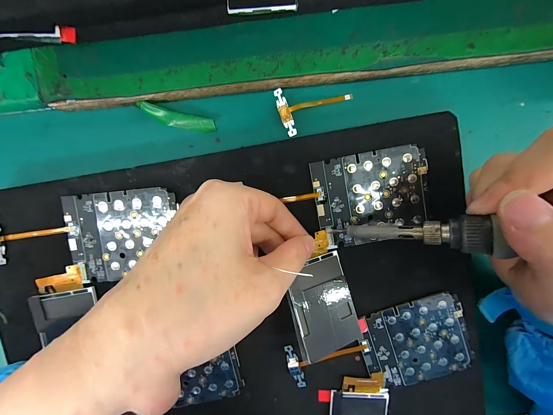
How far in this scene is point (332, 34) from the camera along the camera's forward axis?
0.16 m

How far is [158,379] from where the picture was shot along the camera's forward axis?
8.8 centimetres

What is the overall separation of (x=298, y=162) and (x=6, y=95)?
8.26 inches

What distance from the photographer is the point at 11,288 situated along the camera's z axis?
17.3 cm

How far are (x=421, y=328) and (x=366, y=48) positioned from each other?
20.1 cm

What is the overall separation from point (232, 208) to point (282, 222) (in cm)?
4.8

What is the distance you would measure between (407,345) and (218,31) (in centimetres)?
26.1

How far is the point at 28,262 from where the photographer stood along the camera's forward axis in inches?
6.72

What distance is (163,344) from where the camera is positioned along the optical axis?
8.8cm

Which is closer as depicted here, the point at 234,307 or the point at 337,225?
the point at 234,307

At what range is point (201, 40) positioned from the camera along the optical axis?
6.48 inches

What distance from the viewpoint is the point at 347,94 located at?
18.3cm

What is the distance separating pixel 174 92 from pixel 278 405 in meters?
0.25

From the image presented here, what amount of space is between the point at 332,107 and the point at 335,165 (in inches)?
2.08

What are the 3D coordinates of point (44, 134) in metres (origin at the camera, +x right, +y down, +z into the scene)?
(-0.195, -0.062, 0.201)

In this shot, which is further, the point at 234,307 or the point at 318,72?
the point at 318,72

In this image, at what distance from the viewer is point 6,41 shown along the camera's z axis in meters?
0.16

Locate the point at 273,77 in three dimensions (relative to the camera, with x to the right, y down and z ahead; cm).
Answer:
(-0.2, -9.0, 16.5)

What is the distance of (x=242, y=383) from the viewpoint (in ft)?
0.58

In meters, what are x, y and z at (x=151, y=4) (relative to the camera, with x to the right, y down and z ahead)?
(-0.076, -0.124, 0.145)

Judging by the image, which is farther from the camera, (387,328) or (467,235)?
(387,328)
